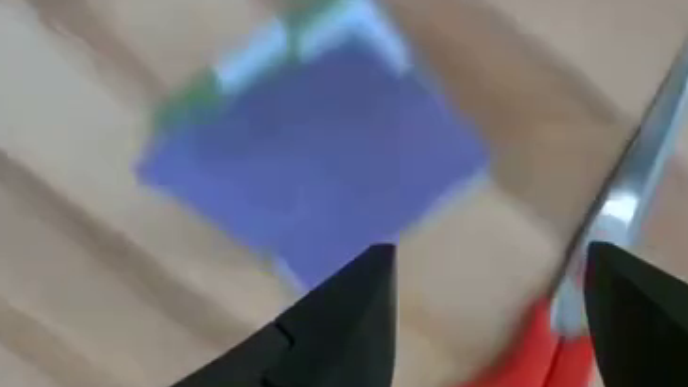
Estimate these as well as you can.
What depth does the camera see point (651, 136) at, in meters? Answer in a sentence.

Relative to the camera, point (651, 136) sits at a depth of 0.180 m.

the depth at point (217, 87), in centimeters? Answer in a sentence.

In this image, the depth of point (217, 87) is roughly 19.5 cm.

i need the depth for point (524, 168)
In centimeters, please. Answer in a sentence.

Point (524, 168) lies at roughly 18.8 cm from the camera.

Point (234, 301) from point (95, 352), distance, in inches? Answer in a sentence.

Between point (234, 301) and point (95, 352), the distance is 2.1 in.

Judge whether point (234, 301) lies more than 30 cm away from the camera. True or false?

False

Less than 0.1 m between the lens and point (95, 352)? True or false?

False

